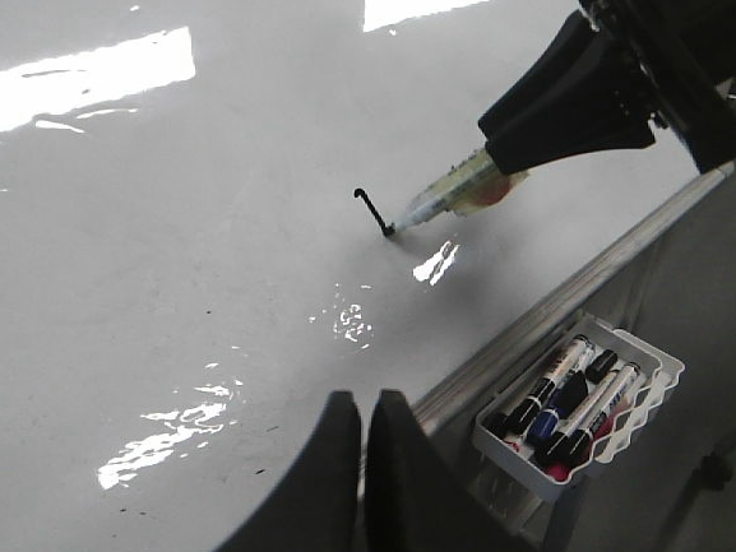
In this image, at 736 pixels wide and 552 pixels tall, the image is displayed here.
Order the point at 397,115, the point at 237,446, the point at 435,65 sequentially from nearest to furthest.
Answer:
the point at 237,446, the point at 397,115, the point at 435,65

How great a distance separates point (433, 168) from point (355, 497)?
32.8 cm

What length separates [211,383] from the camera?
280 mm

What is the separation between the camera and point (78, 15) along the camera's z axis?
0.947 ft

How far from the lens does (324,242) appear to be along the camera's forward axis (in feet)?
1.091

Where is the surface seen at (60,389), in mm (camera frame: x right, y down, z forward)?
(-119, 44, 247)

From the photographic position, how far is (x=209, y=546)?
264mm

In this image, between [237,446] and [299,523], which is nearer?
[299,523]

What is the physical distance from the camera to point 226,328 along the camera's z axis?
0.290 meters

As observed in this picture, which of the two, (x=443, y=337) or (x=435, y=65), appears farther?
(x=435, y=65)

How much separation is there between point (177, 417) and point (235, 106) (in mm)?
157

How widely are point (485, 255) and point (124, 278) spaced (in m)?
0.220

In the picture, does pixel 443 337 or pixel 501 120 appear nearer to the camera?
pixel 501 120

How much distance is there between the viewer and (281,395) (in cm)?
29.7

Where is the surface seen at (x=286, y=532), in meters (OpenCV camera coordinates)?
(-0.009, 0.028, 0.070)

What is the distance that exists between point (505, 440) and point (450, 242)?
20.9 cm

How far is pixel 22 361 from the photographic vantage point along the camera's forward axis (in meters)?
0.242

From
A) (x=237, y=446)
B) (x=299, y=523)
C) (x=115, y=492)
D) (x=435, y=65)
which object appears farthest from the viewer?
(x=435, y=65)

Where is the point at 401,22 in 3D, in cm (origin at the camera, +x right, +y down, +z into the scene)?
(2.2, -16.6, 40.8)

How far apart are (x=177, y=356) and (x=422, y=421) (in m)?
0.133

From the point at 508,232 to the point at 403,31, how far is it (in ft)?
0.487

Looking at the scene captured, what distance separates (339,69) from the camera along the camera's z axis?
0.369 metres

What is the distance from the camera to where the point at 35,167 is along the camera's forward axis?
26.2cm
